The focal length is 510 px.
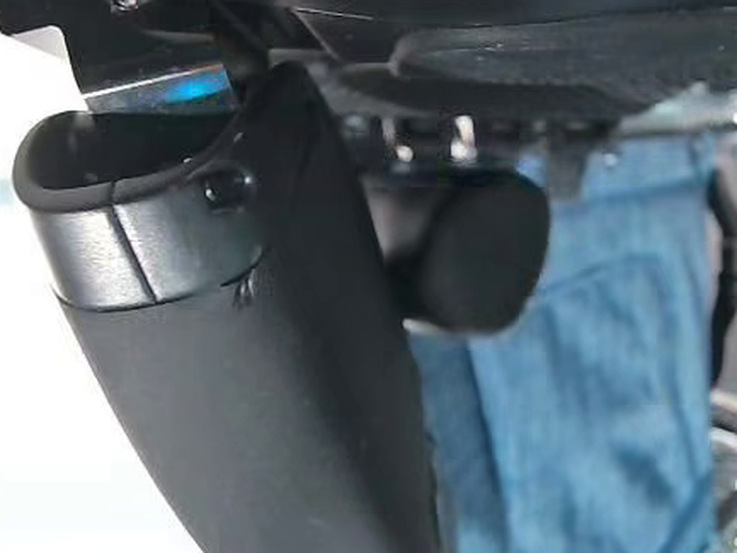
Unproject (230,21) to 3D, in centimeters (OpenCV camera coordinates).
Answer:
(-1.7, -3.2, 6.9)

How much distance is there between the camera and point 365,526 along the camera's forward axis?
0.092 meters

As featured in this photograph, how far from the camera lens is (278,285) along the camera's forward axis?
0.212ft

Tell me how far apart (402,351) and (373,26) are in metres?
0.051

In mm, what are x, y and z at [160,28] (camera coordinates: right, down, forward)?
(-25, -31, 69)

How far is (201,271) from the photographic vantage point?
0.064 m

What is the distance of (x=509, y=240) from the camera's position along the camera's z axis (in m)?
0.095

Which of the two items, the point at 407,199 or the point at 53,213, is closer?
the point at 53,213

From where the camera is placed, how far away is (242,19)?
2.74 inches

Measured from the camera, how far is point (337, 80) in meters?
0.084

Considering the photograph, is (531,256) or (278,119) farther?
(531,256)

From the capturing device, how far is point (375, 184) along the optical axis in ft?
0.320

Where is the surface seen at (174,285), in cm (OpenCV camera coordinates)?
(-2.3, 0.1, 6.6)

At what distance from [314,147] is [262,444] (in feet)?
0.145

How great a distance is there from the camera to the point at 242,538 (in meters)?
0.093

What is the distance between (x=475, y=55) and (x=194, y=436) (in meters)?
0.067

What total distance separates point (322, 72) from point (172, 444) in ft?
0.200

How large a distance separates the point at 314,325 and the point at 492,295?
39 mm

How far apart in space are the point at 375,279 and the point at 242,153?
2.8cm

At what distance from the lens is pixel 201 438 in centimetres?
8.0

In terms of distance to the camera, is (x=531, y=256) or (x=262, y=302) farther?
(x=531, y=256)
